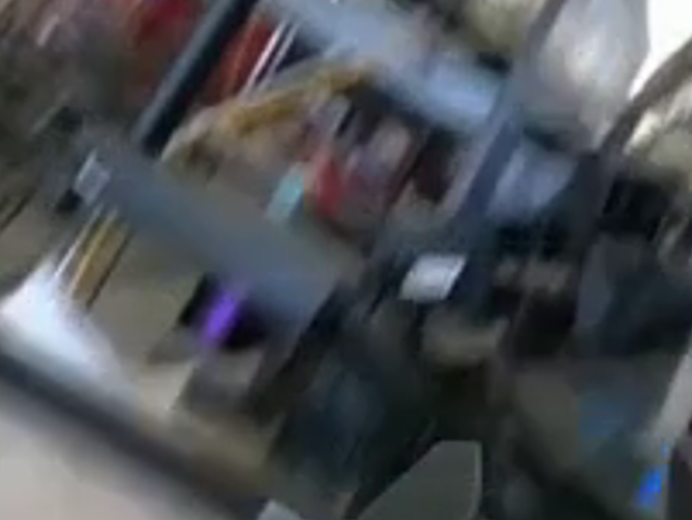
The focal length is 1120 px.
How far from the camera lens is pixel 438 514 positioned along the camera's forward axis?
0.086 meters

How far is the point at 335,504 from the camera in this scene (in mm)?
790

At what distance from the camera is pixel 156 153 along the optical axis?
127.0cm

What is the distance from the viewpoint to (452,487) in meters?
0.093

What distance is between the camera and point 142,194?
1248 mm

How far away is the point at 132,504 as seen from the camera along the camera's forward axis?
2.108 feet
